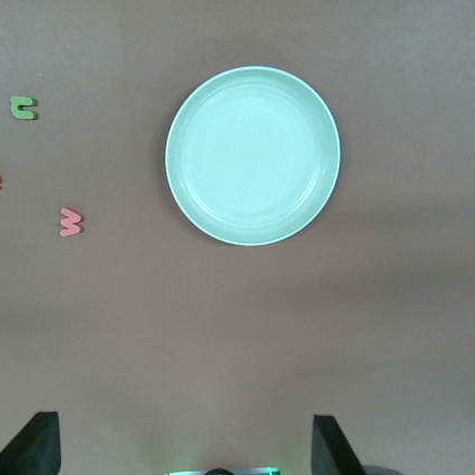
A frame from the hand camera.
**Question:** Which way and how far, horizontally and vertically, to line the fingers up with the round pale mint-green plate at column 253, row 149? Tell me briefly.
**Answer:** About 2.2 in to the right and 6.2 in up.

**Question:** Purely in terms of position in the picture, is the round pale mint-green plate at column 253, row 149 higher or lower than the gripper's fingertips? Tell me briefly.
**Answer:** In the picture, the round pale mint-green plate at column 253, row 149 appears higher than the gripper's fingertips.

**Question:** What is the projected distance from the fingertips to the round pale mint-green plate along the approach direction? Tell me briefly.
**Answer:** About 14.0 in, forward only.

